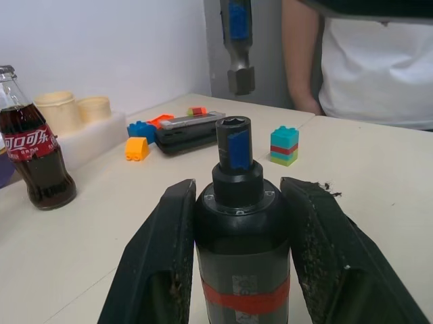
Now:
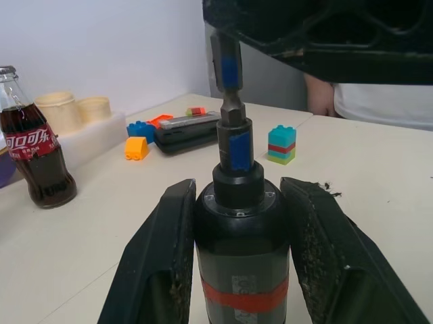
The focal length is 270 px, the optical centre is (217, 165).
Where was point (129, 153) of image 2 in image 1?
[129, 154]
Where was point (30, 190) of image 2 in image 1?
[29, 191]
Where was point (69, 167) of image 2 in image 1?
[68, 168]
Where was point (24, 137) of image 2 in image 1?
[23, 138]
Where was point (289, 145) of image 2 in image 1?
[291, 146]
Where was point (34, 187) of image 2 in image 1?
[33, 189]
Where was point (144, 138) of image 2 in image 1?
[144, 139]
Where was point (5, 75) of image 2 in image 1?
[3, 75]
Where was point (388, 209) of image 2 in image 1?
[392, 212]
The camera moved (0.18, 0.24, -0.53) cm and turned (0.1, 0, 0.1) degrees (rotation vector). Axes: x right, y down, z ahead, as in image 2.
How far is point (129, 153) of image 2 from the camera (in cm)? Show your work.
In image 1: (129, 154)
Lens distortion: small
With the camera's turn undone = (129, 154) rotated by (-0.1, 0, -0.1) degrees = (129, 155)
Parallax in y = 155 - 153 = 2 px, too small to triangulate
Depth by eye: about 47.9 cm
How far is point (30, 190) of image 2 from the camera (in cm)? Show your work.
In image 1: (29, 191)
Lens distortion: small
With the camera's turn undone = (29, 191) rotated by (-0.1, 0, -0.1) degrees = (29, 192)
Parallax in y = 192 - 190 = 2 px, too small to triangulate
Depth by eye: about 35.3 cm
